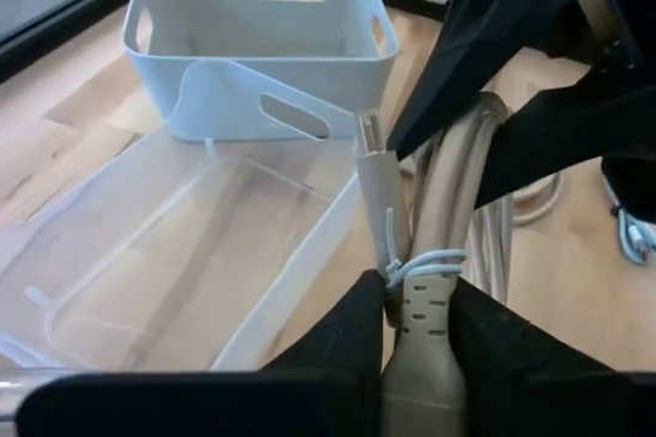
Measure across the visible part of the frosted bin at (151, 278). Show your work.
True span ≈ 21.6 cm
Opposite edges: (34, 216), (352, 216)
Span in the image = 352 - 34 = 318 px
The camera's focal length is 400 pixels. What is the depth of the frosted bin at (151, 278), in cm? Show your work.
Depth = focal length · true span / span in the image = 400 · 21.6 / 318 = 27.2 cm
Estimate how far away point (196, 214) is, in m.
0.283
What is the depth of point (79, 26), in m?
0.380
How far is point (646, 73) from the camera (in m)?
0.113
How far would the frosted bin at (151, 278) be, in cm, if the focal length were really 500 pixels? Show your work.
Depth = focal length · true span / span in the image = 500 · 21.6 / 318 = 34.0 cm
